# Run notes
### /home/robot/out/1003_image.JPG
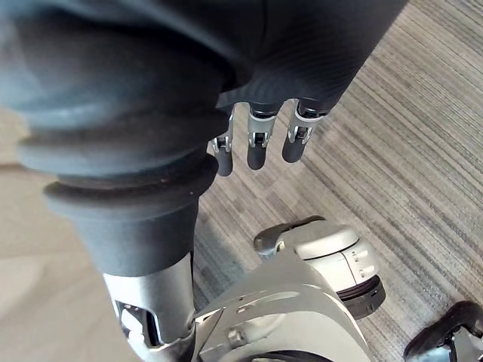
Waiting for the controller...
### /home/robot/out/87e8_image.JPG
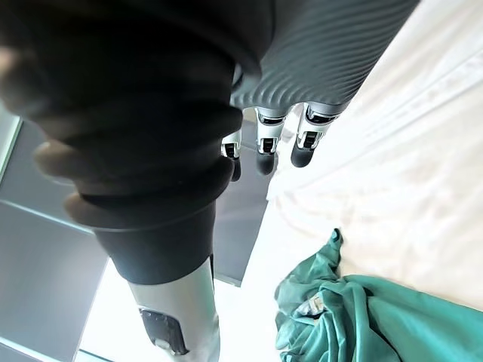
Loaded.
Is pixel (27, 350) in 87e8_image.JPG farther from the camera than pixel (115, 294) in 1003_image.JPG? Yes
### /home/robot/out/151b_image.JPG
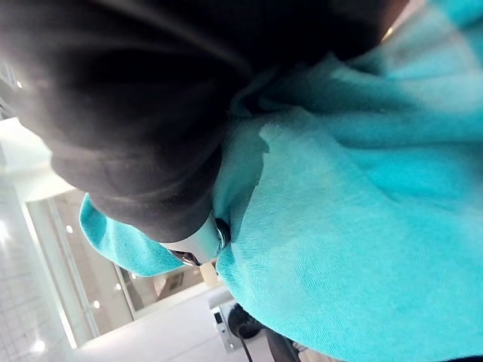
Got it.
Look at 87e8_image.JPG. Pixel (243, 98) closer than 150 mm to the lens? Yes
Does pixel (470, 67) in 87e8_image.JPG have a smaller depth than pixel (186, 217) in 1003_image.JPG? No
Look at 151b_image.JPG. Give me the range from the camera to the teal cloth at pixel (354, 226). Around 79 mm
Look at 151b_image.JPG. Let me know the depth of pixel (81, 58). Around 39 mm
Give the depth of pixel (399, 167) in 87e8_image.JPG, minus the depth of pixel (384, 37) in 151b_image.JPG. 233 mm
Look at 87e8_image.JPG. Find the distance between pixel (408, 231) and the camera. Around 279 mm
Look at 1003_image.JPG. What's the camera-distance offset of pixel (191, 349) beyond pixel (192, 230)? Around 25 mm
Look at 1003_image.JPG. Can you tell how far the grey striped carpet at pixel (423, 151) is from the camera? Around 513 mm
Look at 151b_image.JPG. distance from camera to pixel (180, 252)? Around 88 mm
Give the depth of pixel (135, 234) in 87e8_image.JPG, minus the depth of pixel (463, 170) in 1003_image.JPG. -425 mm
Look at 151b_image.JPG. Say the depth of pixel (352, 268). Around 84 mm
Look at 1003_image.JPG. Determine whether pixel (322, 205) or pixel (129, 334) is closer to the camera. Pixel (129, 334)
